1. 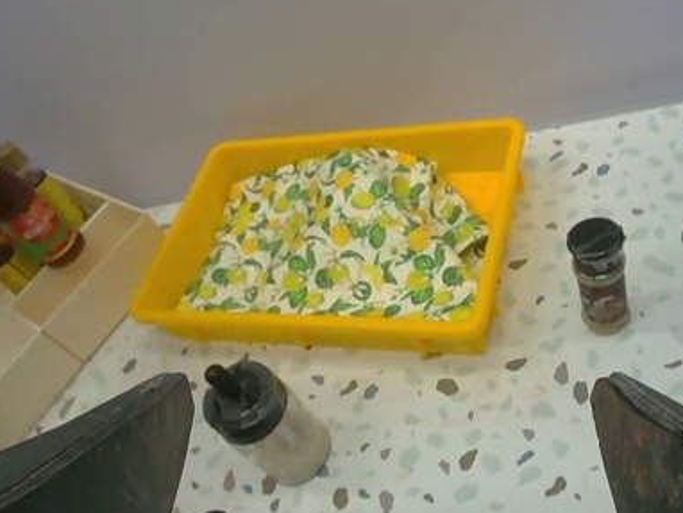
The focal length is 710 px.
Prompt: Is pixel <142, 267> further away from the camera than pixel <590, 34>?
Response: Yes

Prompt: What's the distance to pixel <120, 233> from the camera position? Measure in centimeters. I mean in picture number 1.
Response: Approximately 83.9 centimetres

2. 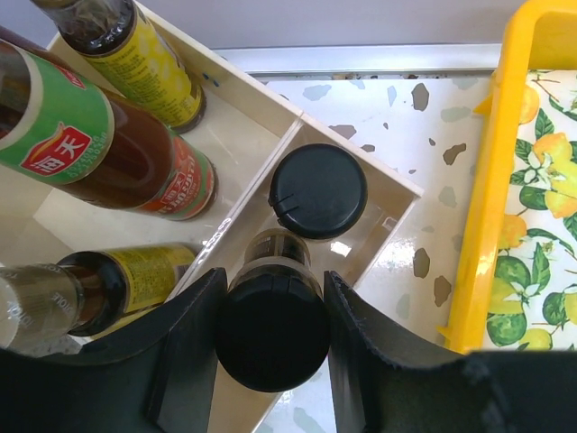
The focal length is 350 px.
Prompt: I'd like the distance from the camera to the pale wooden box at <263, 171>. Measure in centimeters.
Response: Approximately 18.7 centimetres

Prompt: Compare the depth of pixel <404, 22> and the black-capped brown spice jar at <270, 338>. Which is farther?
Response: Pixel <404, 22>

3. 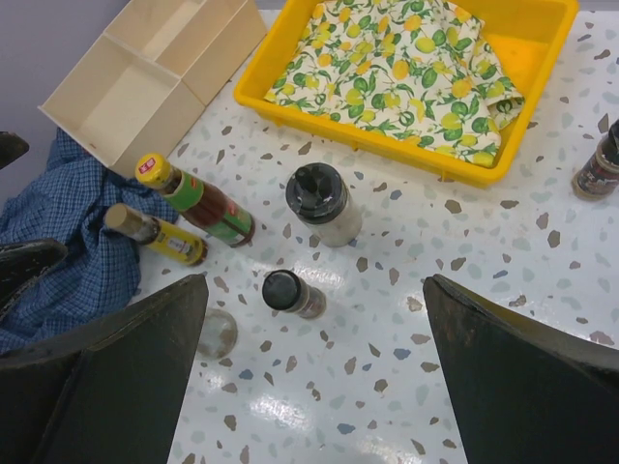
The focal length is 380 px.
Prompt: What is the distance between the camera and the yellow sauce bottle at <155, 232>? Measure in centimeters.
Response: Approximately 43.9 centimetres

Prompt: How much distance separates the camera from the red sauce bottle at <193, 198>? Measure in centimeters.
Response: Approximately 40.2 centimetres

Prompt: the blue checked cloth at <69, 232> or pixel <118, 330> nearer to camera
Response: Pixel <118, 330>

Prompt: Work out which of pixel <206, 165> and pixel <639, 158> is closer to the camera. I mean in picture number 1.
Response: Pixel <639, 158>

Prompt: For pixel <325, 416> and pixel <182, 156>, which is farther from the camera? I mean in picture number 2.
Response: Pixel <325, 416>

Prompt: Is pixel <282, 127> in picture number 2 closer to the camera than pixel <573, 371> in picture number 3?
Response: No

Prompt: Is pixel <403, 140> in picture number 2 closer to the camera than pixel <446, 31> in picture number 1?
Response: Yes

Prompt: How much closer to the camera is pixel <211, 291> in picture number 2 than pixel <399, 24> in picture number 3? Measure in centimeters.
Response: 36.4 centimetres

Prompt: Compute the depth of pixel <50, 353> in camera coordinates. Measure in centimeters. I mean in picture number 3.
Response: Approximately 7.2 centimetres

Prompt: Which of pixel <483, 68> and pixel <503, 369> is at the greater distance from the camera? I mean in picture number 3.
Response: Pixel <483, 68>

